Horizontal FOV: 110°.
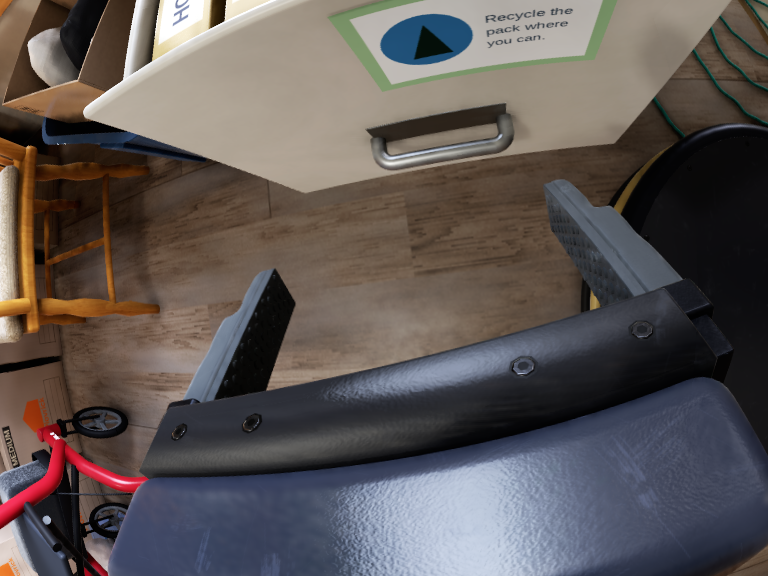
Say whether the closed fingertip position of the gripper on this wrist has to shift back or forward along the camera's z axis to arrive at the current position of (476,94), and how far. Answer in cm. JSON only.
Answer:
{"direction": "forward", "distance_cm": 7.1}

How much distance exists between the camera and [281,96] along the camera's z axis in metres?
0.201

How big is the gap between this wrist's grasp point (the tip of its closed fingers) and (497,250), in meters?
0.649

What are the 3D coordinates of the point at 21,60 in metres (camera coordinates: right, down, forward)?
(-0.788, -0.495, 0.507)

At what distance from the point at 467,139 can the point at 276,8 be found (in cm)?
21.7

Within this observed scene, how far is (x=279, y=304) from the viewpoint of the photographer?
0.156 m

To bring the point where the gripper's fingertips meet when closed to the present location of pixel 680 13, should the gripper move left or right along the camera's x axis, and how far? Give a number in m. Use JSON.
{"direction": "right", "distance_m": 0.132}

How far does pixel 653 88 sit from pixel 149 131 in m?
0.332

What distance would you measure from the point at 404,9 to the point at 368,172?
0.246 metres

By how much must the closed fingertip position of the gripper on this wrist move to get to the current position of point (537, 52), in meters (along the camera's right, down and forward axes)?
(0.070, -0.107, 0.019)

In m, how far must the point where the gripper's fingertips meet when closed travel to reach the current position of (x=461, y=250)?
0.649

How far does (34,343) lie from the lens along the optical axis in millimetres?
1090

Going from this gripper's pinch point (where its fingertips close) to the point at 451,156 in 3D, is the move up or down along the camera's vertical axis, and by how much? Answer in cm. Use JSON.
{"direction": "up", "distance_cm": 7.8}

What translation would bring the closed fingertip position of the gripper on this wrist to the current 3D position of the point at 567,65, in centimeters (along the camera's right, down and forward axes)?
(9.5, -11.1, 3.2)

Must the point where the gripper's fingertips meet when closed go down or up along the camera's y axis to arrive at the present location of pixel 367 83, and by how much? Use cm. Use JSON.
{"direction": "up", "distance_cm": 9.7}

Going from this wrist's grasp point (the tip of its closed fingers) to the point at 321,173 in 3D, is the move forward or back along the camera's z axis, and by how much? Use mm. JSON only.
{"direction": "forward", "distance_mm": 208}

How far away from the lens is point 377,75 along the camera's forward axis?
192mm

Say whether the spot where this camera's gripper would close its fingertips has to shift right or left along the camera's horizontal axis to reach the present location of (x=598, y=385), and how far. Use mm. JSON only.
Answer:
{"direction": "right", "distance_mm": 21}

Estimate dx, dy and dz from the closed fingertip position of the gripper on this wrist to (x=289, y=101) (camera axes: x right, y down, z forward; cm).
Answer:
(-6.5, -9.1, 5.4)

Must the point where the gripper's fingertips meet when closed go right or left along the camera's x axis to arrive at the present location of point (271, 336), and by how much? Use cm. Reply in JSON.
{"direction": "left", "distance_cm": 5.2}
